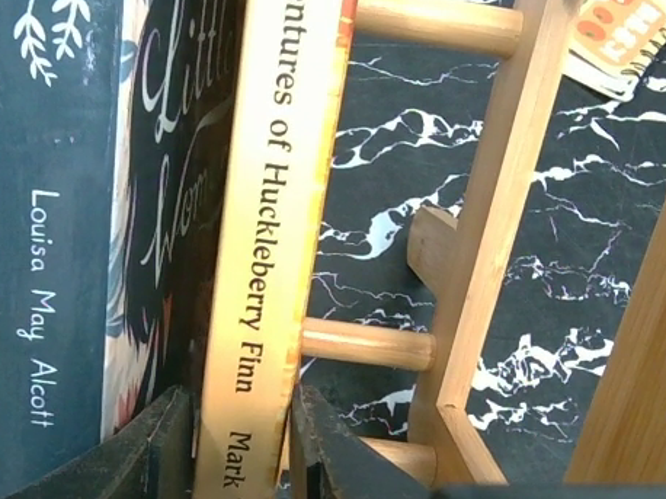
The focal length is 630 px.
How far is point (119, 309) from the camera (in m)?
0.11
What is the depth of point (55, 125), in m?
0.09
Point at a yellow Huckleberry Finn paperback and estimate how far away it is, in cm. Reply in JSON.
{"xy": [271, 189], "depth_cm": 11.3}
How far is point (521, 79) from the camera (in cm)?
19.9
